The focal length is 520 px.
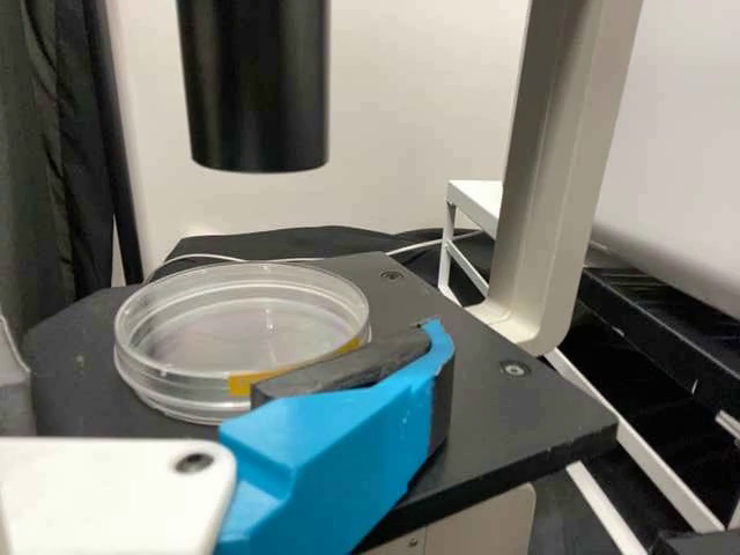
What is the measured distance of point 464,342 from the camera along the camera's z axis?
8.31 inches

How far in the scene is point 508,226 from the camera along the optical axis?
25.1 cm

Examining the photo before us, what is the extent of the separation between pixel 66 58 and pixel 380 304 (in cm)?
69.0

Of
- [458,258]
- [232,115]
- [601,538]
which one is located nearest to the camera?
[232,115]

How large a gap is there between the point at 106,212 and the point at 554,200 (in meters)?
0.73

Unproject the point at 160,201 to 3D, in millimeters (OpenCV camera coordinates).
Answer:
(-312, -109, 793)

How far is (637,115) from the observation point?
322 millimetres

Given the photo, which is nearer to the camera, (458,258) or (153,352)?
(153,352)

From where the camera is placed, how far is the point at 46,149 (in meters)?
0.73

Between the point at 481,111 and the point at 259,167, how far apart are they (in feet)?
2.46

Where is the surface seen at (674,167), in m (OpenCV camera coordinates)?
(0.175, -0.060, 0.296)

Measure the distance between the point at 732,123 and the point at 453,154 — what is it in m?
0.59

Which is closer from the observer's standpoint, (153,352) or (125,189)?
(153,352)

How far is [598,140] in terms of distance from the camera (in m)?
0.21

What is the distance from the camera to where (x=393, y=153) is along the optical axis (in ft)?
2.69

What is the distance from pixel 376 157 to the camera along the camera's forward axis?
2.688 feet

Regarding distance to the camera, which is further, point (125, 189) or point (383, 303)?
point (125, 189)

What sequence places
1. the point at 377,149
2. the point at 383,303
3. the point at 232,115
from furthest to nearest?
the point at 377,149
the point at 383,303
the point at 232,115

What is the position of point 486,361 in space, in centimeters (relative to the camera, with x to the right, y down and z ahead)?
(4.6, 3.4, 20.0)

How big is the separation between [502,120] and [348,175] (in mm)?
260

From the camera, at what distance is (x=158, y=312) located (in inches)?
7.06

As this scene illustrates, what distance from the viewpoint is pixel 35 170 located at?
0.69m

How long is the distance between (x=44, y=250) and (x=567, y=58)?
2.394 feet
